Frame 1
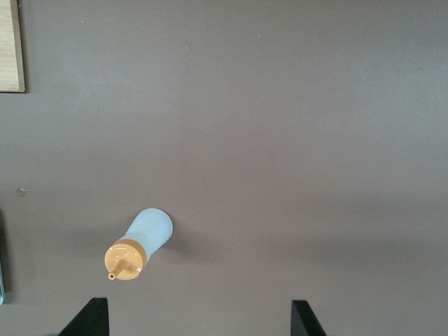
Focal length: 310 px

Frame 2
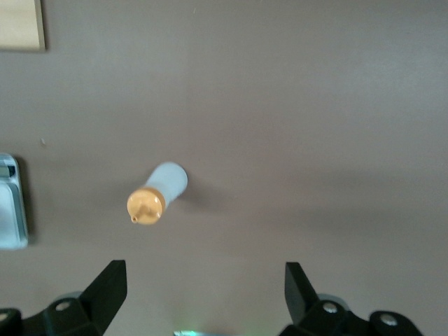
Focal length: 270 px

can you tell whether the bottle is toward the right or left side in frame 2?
left
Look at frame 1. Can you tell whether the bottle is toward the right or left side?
left
